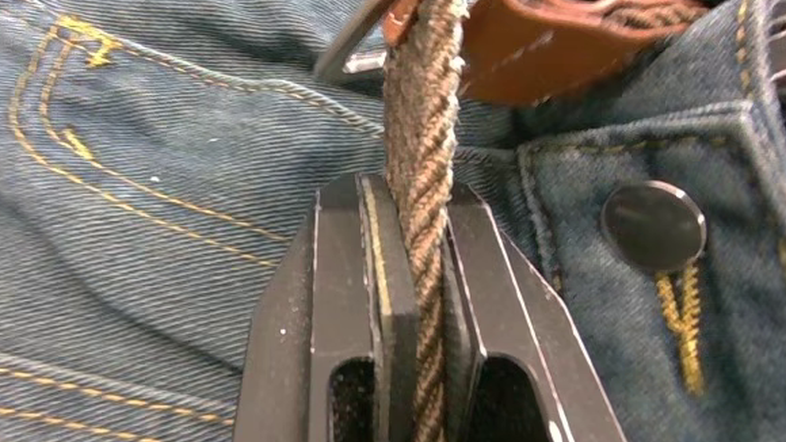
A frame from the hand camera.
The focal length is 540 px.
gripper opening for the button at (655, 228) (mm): 15
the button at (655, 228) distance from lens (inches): 3
